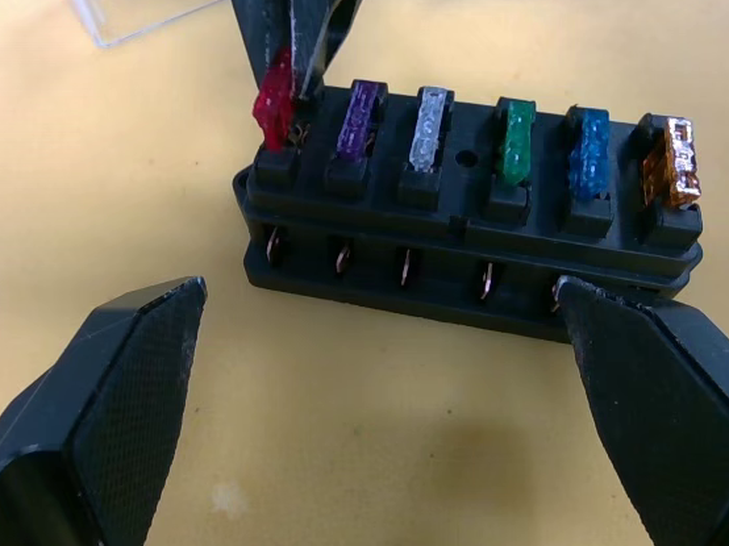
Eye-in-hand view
1. Getting the green fuse at (x=515, y=149) to the tiny red blade fuse at (x=273, y=112) means moving it which way on screen, right or left?
left
2. Which side of the image would the purple fuse at (x=361, y=123) move toward on its way to the green fuse at (x=515, y=149), the left or the right?
right
